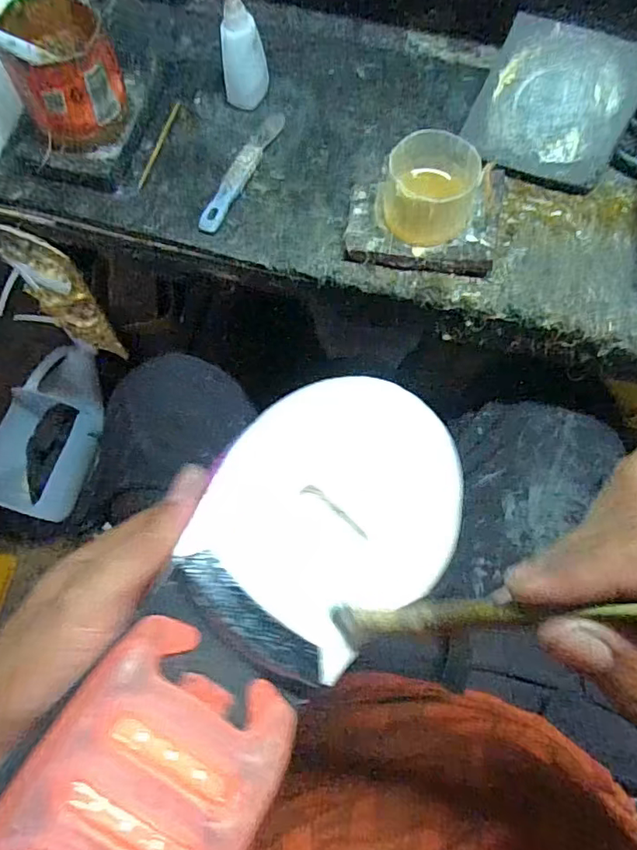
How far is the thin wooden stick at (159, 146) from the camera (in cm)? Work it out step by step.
Edge pixels: (179, 102), (137, 190)
Actual size across the line of sight ≈ 8.6 cm
Size in pixels = sqrt((179 - 137)^2 + (190 - 102)^2) = 98 px
Focal length ≈ 540 px
Distance from the camera = focal length * actual size / size in pixels = 540 * 8.6 / 98 = 47.4 cm
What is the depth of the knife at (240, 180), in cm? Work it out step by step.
Edge pixels: (277, 113), (202, 233)
Actual size across the line of sight ≈ 12.1 cm
Size in pixels = sqrt((277 - 202)^2 + (233 - 113)^2) = 142 px
Distance from the camera = focal length * actual size / size in pixels = 540 * 12.1 / 142 = 46.0 cm
